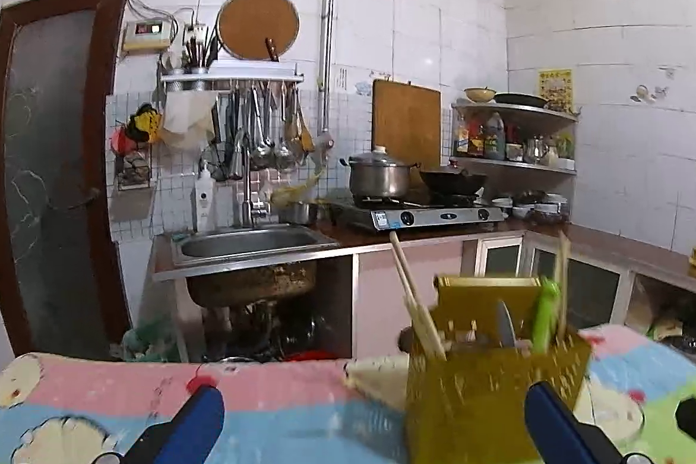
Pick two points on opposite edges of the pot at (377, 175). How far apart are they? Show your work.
Actual size ≈ 23.1 cm
Opposite edges: (350, 172), (410, 172)
Apparent size = 410 - 350 = 60 px
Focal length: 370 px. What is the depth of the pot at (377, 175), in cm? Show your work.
Depth = focal length * actual size / apparent size = 370 * 23.1 / 60 = 142.4 cm
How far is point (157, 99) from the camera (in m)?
1.113
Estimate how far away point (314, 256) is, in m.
1.074
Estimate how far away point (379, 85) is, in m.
1.614
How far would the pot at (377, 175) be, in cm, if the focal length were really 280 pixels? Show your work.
Depth = focal length * actual size / apparent size = 280 * 23.1 / 60 = 107.8 cm
